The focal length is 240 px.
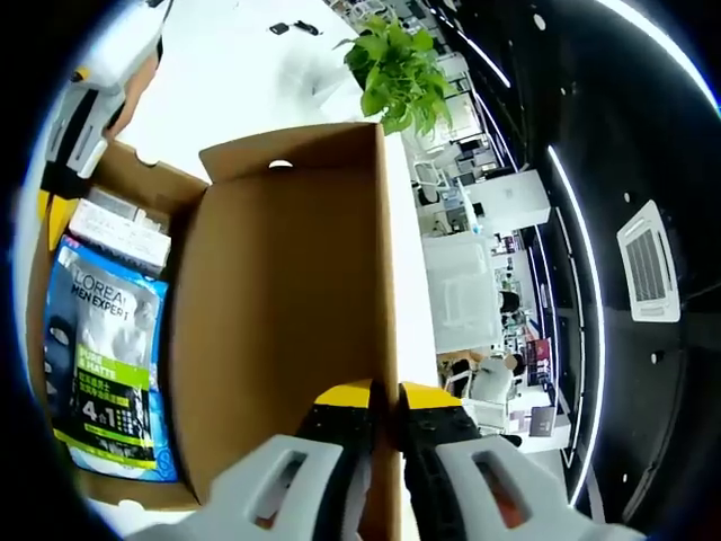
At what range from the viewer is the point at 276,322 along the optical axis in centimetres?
13.9

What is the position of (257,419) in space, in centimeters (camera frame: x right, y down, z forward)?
(-7.9, 9.4, 11.9)

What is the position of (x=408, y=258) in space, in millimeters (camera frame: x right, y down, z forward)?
(96, -53, 754)

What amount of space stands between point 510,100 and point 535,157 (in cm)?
138.4

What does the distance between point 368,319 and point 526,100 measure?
4975mm

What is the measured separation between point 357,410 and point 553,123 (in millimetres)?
4576

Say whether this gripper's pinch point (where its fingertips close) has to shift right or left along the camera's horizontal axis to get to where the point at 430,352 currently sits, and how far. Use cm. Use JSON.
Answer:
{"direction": "right", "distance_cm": 17.1}

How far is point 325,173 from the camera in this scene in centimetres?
17.9

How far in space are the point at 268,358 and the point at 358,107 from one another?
1.905 ft

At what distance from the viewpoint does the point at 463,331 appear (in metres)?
0.86

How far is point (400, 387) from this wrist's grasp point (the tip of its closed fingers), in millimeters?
32

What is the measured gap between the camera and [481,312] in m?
0.86

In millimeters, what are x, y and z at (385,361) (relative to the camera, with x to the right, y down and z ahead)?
(3, 37, 97)

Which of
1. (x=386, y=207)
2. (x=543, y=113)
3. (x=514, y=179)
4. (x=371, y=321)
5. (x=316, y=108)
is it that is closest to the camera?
(x=386, y=207)

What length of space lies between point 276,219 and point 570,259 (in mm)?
5186

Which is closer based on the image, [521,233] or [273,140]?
[273,140]

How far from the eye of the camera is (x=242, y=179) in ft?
0.58

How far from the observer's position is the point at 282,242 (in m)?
0.16

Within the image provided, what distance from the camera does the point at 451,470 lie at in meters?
0.04

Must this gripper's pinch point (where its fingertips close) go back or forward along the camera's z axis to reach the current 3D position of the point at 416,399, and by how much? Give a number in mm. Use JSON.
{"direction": "back", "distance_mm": 44}

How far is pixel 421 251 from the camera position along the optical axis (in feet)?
2.87

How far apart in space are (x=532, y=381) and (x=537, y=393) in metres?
1.20

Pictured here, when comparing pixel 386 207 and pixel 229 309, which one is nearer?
pixel 386 207

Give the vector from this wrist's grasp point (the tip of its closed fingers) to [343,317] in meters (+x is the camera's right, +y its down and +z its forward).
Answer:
(-0.033, -0.030, 0.014)

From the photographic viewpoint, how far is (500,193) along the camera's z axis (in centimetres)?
456.4

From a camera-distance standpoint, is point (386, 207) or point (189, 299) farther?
point (189, 299)

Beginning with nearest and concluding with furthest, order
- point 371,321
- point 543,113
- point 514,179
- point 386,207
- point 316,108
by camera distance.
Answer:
point 386,207 → point 371,321 → point 316,108 → point 543,113 → point 514,179
